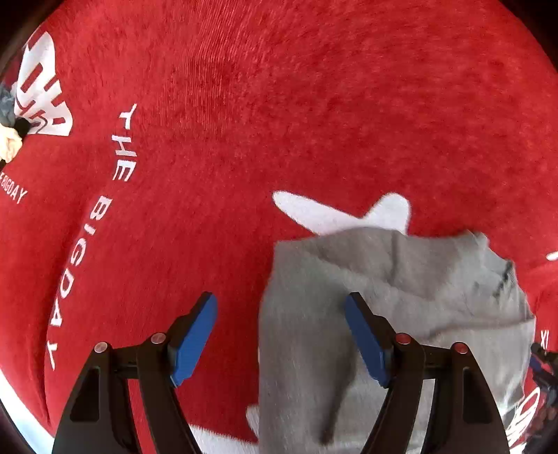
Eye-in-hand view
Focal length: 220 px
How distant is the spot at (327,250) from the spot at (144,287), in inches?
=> 5.7 in
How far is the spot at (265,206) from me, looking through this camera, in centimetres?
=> 17.6 cm
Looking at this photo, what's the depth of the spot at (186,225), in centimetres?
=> 16.6 cm
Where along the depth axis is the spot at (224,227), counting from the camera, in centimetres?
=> 16.8 cm
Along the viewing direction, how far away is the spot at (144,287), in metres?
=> 0.143 m
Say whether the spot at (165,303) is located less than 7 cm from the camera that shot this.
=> nope
